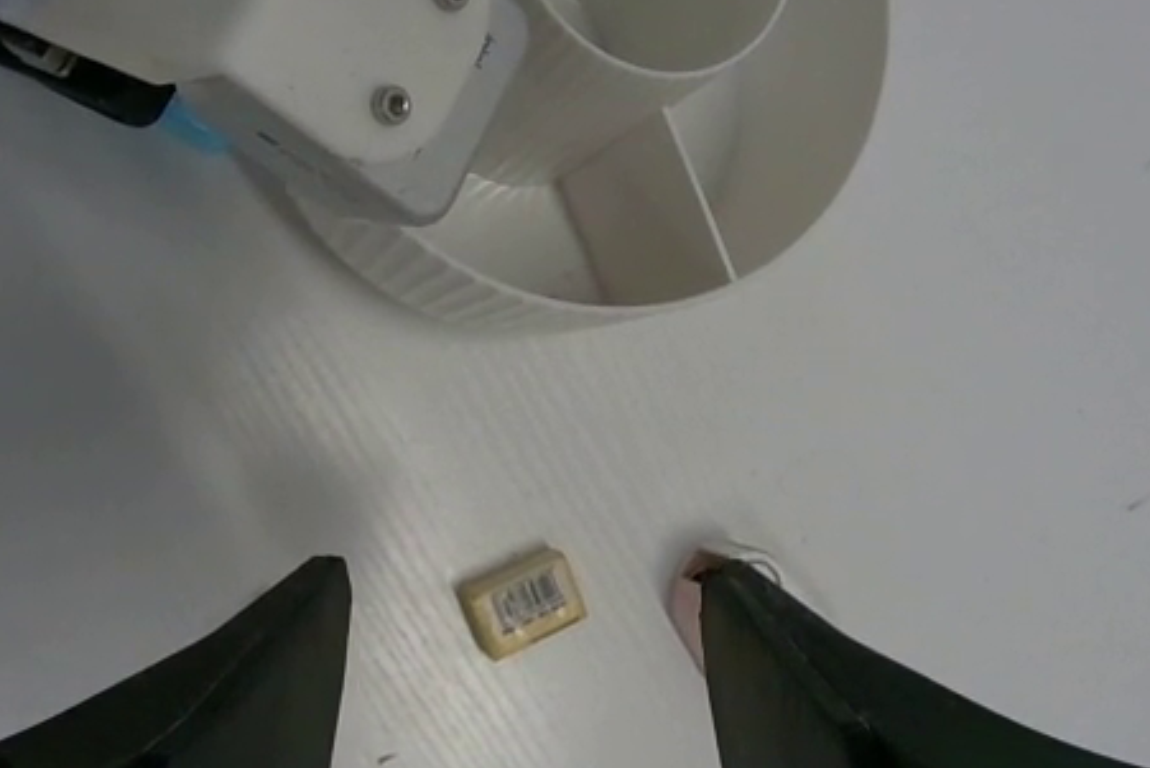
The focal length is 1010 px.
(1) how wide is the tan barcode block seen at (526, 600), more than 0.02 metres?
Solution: Yes
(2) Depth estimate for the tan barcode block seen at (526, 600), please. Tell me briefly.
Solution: About 0.297 metres.
